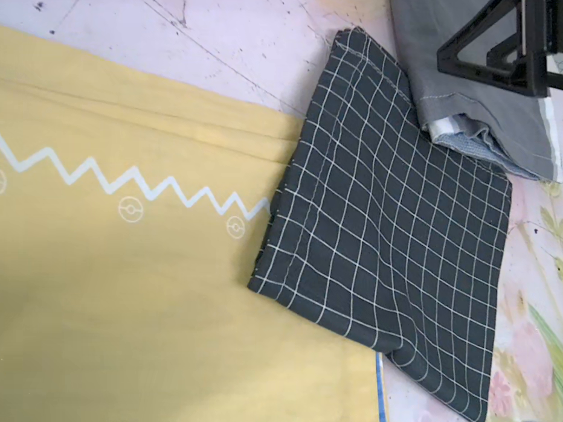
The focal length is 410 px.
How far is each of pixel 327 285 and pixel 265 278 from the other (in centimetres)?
3.6

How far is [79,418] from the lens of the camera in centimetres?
16.3

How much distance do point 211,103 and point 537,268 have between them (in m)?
0.32

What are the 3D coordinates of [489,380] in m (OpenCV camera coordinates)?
(0.149, 0.114, 0.275)

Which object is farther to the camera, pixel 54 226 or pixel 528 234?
pixel 528 234

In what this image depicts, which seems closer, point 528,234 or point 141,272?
point 141,272

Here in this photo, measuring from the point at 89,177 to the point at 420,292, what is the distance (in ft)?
0.66

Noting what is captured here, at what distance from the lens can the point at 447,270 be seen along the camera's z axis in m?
0.28

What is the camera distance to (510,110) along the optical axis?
34.5 centimetres

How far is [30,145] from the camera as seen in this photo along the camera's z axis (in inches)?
6.88

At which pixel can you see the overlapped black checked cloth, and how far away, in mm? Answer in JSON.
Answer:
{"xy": [385, 244], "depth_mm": 255}

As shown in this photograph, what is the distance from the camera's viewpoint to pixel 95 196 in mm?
185

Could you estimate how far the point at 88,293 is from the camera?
177 millimetres

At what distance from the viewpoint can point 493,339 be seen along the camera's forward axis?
0.29 meters

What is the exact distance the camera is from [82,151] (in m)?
0.18

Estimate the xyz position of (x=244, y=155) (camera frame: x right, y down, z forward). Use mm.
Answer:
(-19, -28, 227)

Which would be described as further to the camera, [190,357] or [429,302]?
[429,302]
